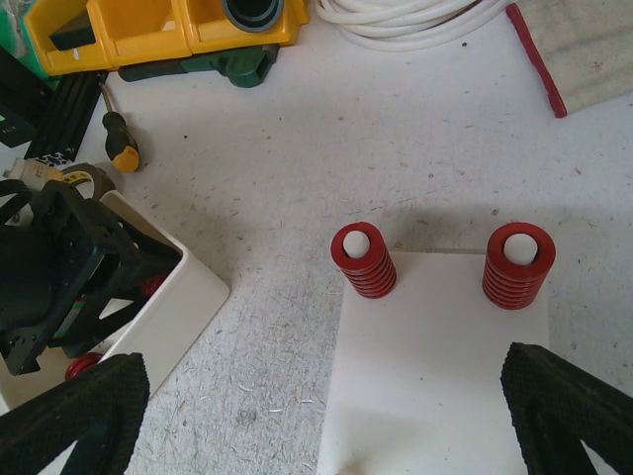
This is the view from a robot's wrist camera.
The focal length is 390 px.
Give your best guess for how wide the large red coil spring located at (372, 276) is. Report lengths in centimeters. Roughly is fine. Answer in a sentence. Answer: The large red coil spring located at (372, 276) has a width of 3 cm.
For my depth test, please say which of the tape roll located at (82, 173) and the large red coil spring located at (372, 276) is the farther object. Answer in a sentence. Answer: For the tape roll located at (82, 173) versus the large red coil spring located at (372, 276), the deeper object is the tape roll.
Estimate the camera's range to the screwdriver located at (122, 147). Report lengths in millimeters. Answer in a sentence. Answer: The distance between the lens and the screwdriver located at (122, 147) is 389 mm.
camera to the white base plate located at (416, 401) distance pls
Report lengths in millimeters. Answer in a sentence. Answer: The white base plate located at (416, 401) lies at roughly 217 mm from the camera.
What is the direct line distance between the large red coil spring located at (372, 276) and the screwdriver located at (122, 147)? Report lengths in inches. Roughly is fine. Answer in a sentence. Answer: The vector from the large red coil spring located at (372, 276) to the screwdriver located at (122, 147) has a length of 12 in.
